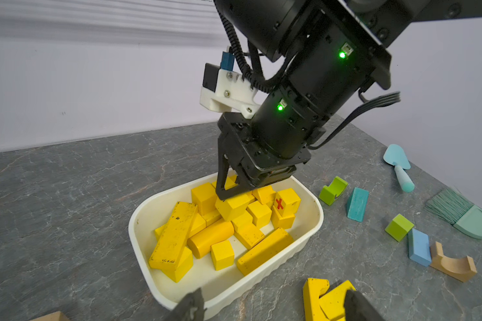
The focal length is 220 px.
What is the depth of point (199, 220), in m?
0.319
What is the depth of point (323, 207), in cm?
43.3
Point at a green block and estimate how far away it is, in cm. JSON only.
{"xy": [401, 226], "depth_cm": 38.9}
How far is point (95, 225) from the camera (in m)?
0.324
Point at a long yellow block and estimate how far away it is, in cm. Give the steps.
Position in the image: (277, 240)
Edges: (239, 270), (287, 233)
Apparent size = √((287 - 239)² + (270 - 233)²) = 61 px
Real size ≈ 9.0 cm
Depth = focal length × real size / apparent size = 220 × 9.0 / 61 = 32.5 cm
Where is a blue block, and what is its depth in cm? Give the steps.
Position in the image: (358, 200)
Edges: (352, 219), (360, 188)
Apparent size = √((360 - 352)² + (219 - 188)²) = 32 px
Real size ≈ 5.8 cm
Depth = focal length × real size / apparent size = 220 × 5.8 / 32 = 39.9 cm
